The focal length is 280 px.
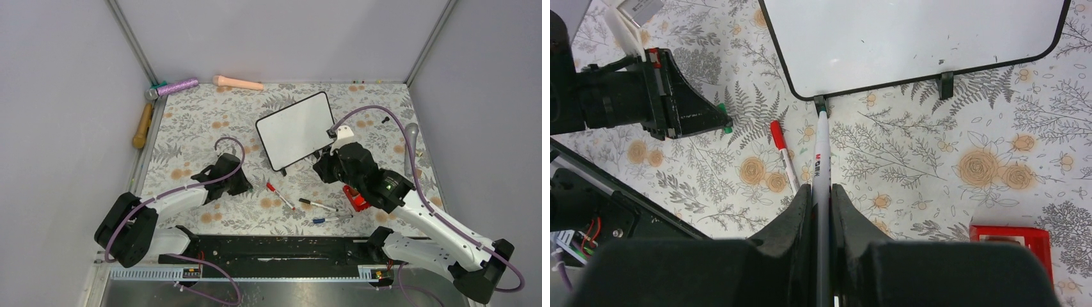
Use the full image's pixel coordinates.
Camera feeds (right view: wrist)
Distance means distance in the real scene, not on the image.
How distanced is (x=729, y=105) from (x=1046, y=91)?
0.411m

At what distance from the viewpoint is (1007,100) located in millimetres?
320

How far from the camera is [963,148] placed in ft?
1.070

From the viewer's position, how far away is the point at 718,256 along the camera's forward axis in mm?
38

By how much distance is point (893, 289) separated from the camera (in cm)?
3.6

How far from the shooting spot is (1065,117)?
30.3 cm

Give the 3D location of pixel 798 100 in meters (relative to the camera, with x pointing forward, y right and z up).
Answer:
(0.388, -0.035, 0.079)

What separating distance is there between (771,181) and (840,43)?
7.83 inches

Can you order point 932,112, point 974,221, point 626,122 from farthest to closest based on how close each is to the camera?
point 932,112 → point 974,221 → point 626,122

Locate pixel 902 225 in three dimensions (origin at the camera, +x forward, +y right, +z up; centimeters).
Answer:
(33.2, 9.5, -8.3)

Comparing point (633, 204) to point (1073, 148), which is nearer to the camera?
point (1073, 148)

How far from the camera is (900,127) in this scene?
0.348m

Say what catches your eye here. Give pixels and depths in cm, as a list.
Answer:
- white-barrelled marker (822, 150): 14.9 cm

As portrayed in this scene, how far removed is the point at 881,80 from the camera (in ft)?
1.093

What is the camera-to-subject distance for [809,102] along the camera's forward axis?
0.383m

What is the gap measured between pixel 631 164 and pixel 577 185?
112 mm

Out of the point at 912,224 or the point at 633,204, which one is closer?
the point at 912,224

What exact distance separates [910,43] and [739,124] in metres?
0.256
